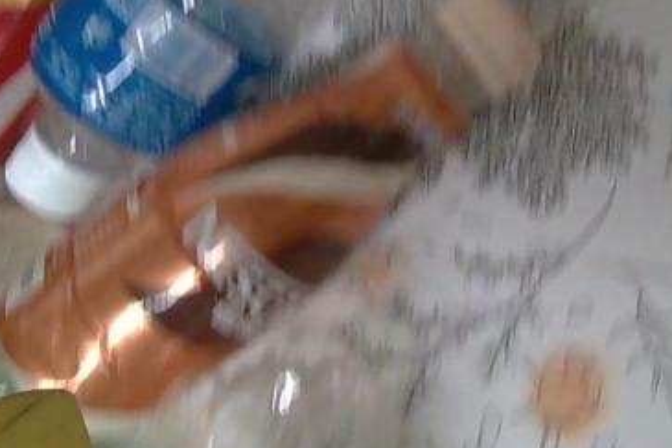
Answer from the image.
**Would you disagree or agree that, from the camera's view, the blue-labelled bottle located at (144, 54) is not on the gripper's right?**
agree

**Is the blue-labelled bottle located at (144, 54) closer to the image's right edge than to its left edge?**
no

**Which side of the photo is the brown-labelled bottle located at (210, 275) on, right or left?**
left

